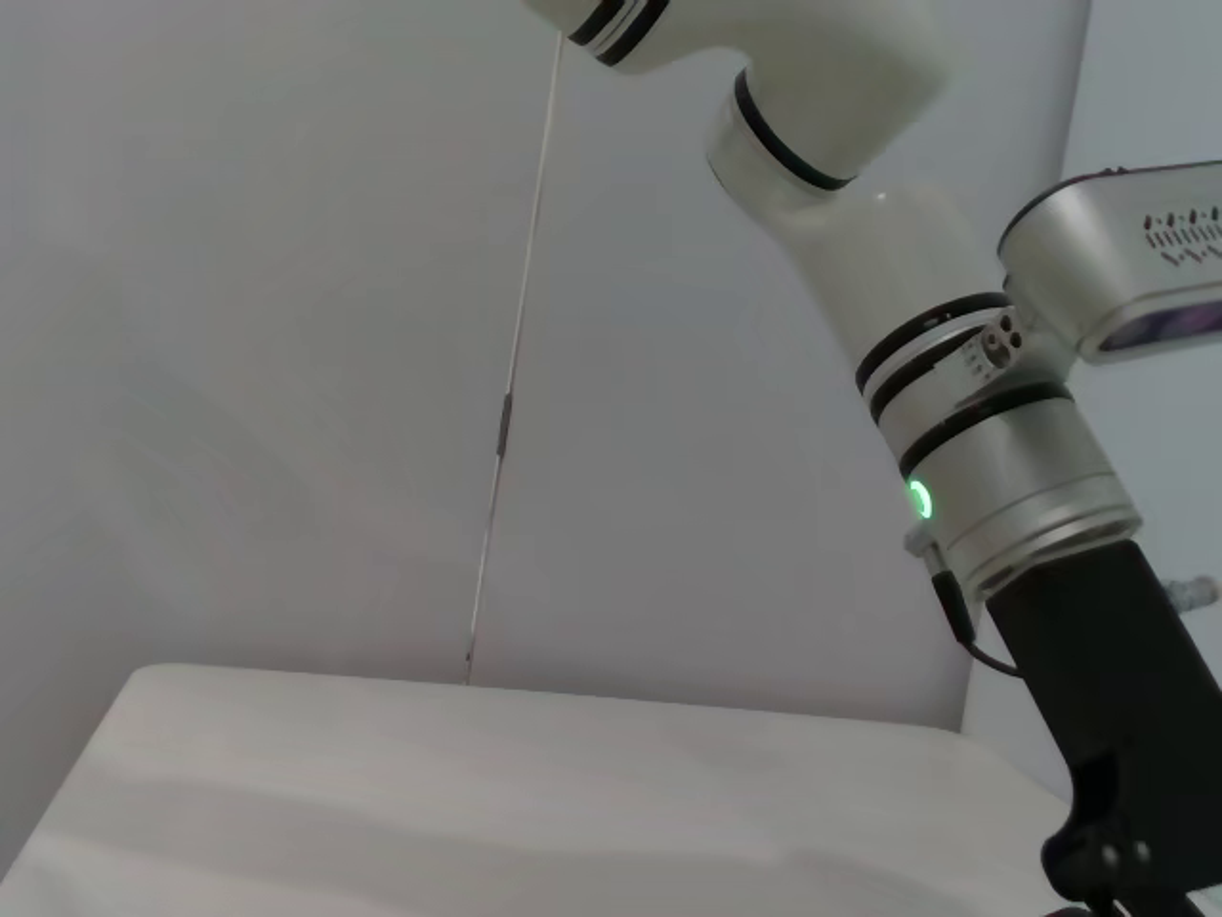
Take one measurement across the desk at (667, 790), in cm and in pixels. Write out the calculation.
Real size ~ 57.5 cm
Endpoints: (60, 790), (1045, 790)
Apparent size = 1045 - 60 = 985 px
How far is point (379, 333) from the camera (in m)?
0.71
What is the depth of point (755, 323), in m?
0.77
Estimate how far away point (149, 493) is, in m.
0.69
